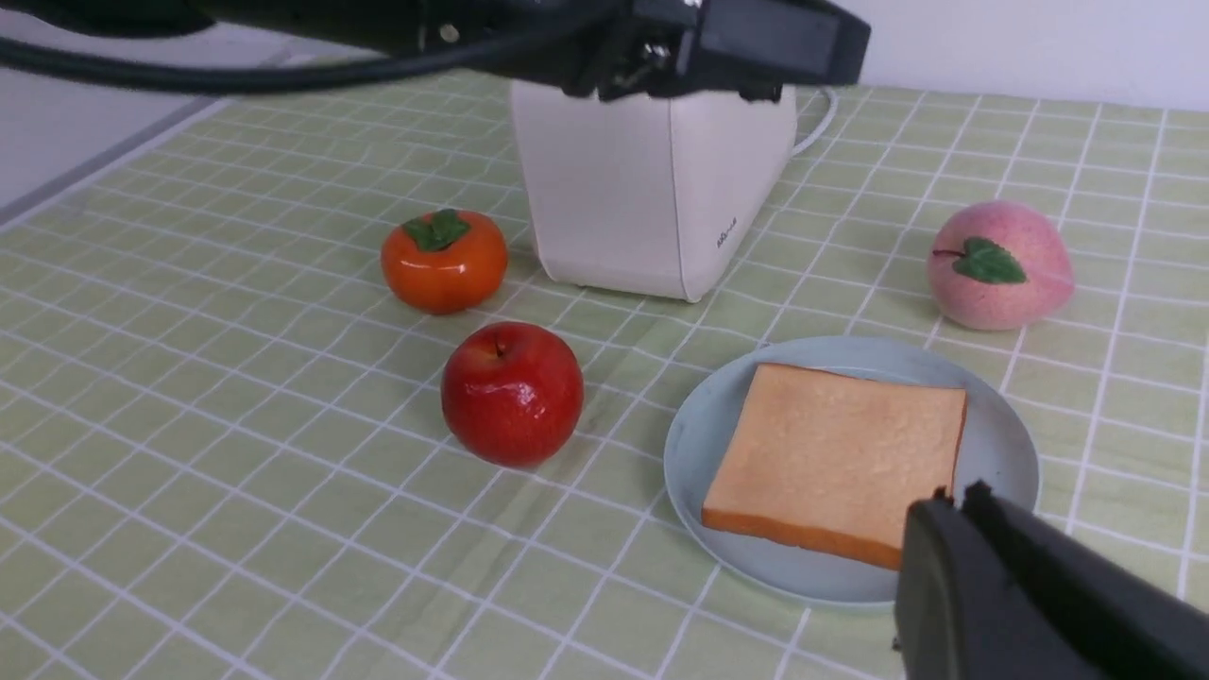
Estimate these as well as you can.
<question>Suppose you trimmed away the right half of the picture. Would most of the bread @ [845, 442] remain?</question>
<answer>No</answer>
<question>If I add a logo on one half, which half makes it overlap the bread @ [845, 442], right or left?</question>
<answer>Right</answer>
